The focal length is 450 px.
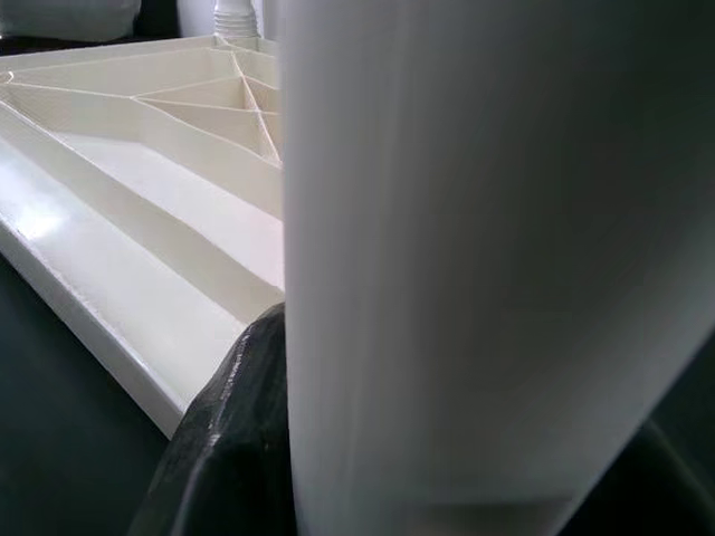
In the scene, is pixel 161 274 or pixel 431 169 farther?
pixel 161 274

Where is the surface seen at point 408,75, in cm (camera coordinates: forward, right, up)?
(4.5, 0.5, 1.9)

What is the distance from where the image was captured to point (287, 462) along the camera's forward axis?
59 mm

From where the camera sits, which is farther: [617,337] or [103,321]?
[103,321]

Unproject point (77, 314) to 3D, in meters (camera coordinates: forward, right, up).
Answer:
(0.167, -0.105, -0.018)

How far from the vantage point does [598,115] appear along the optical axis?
42 mm

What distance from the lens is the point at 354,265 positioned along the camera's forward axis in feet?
0.180

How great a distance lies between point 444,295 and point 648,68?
0.029 m

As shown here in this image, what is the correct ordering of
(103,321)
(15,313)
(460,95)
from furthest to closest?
(15,313) > (103,321) > (460,95)

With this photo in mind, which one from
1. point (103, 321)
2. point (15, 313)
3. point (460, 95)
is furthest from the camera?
point (15, 313)

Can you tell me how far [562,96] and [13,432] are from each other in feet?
0.622

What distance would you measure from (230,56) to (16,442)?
1.128 feet

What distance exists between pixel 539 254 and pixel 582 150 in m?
0.011

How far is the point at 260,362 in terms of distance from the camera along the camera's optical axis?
2.46 inches

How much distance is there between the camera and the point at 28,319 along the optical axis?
0.191m

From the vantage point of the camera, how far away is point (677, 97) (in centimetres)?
4.1

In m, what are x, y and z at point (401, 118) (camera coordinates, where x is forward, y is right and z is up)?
(0.047, 0.005, 0.015)

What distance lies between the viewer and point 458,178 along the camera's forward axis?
0.046 meters

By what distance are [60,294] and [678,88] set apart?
19.7cm

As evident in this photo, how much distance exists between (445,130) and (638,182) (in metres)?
0.020

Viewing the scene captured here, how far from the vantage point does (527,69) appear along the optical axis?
0.041 metres

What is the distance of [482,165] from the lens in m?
0.045
